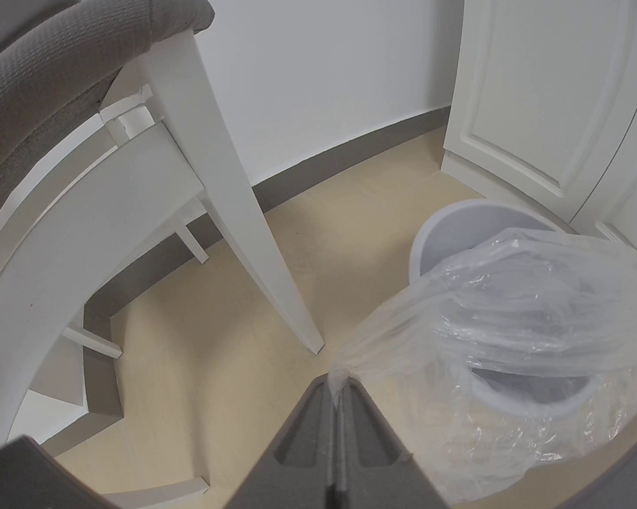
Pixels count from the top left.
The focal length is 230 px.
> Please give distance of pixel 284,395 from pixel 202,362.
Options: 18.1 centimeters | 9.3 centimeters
18.1 centimeters
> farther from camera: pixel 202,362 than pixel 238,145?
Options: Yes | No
No
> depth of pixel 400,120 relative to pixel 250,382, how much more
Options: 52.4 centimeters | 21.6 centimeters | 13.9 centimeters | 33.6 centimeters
33.6 centimeters
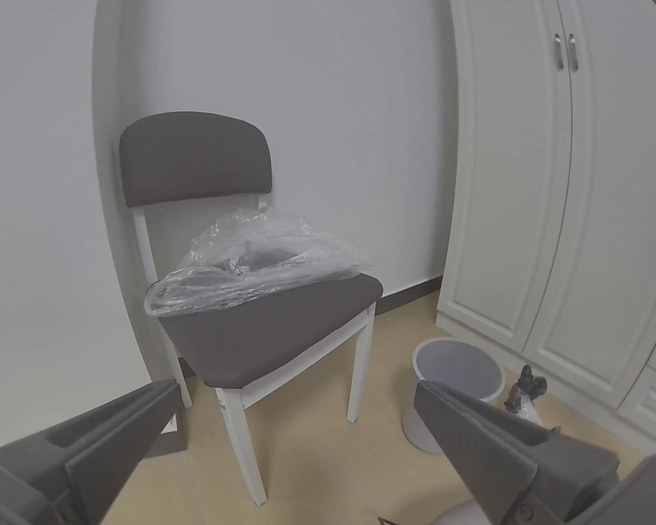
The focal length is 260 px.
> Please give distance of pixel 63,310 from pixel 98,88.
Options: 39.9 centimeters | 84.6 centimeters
39.9 centimeters
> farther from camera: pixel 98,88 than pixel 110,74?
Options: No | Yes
No
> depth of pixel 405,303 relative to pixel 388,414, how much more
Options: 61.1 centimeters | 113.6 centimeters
61.1 centimeters
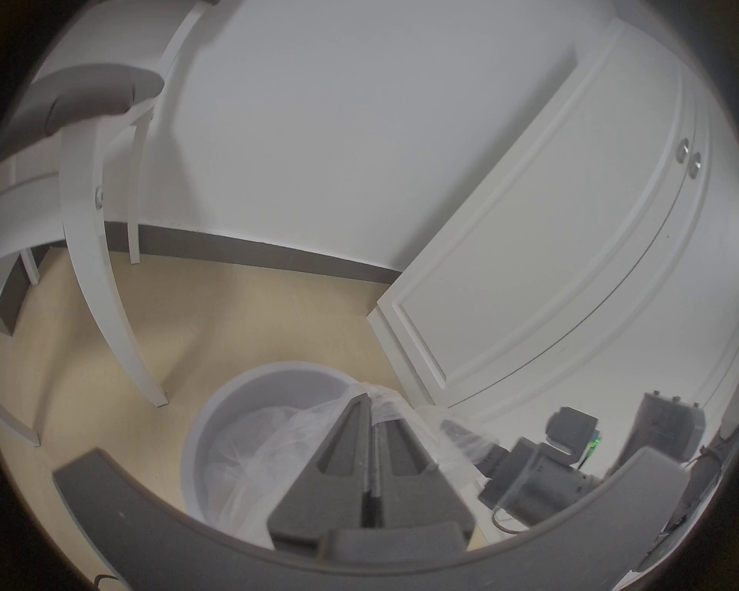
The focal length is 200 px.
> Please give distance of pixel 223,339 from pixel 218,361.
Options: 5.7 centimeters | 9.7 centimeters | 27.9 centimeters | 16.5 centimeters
5.7 centimeters
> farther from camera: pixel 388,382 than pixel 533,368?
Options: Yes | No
Yes
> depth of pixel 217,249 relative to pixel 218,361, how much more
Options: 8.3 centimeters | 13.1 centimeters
13.1 centimeters
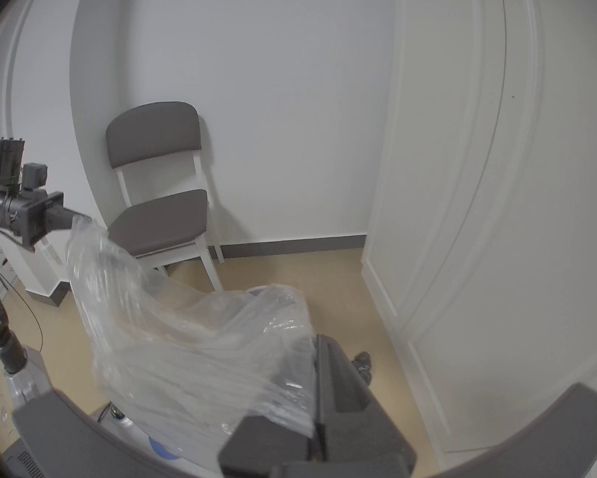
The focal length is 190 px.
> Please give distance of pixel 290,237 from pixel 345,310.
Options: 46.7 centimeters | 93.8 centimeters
46.7 centimeters
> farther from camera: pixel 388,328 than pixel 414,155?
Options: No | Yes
Yes
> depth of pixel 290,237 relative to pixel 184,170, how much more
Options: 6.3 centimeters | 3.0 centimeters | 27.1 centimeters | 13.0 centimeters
27.1 centimeters
